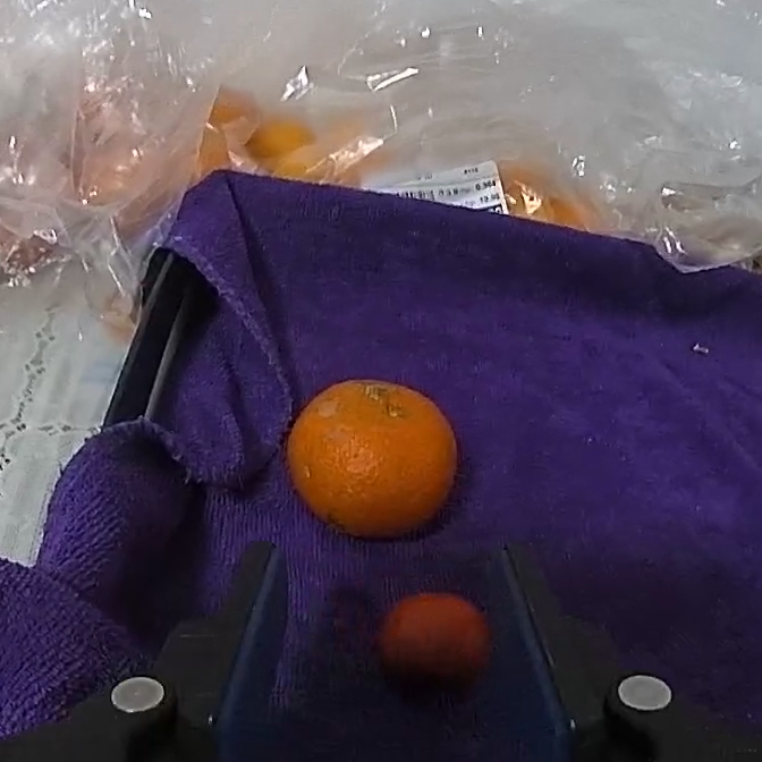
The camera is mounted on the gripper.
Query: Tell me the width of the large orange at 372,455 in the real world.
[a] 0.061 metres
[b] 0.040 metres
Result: b
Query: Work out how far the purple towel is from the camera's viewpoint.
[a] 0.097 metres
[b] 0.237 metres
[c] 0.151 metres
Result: b
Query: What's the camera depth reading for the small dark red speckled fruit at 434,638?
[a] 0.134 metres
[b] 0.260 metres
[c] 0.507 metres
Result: a
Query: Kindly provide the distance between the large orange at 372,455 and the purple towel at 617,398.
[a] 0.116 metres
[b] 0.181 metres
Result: a
